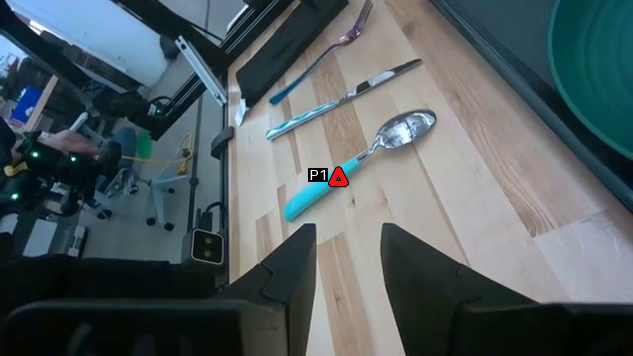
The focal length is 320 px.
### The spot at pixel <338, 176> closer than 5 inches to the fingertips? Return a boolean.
False

